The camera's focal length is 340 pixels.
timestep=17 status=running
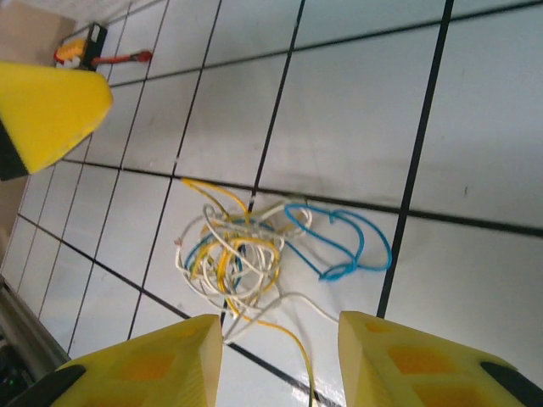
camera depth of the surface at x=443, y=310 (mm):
143
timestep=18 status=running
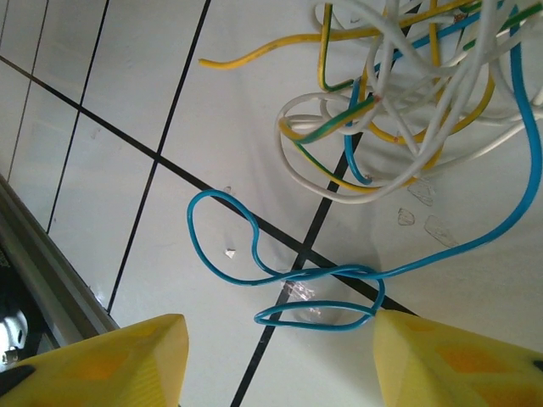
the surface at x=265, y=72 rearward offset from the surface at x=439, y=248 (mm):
41
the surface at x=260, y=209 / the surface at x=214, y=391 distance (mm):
82
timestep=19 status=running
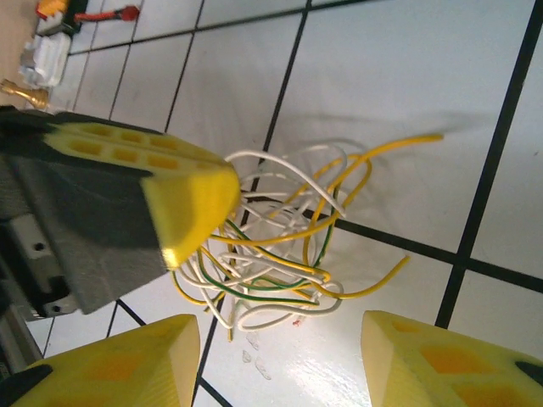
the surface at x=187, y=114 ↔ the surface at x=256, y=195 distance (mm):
91
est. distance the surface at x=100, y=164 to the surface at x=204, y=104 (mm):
128
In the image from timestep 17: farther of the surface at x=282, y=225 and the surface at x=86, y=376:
surface at x=282, y=225
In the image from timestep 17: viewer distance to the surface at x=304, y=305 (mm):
185
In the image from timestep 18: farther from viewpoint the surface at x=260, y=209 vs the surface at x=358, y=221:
surface at x=260, y=209
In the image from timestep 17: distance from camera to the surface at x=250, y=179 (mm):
231
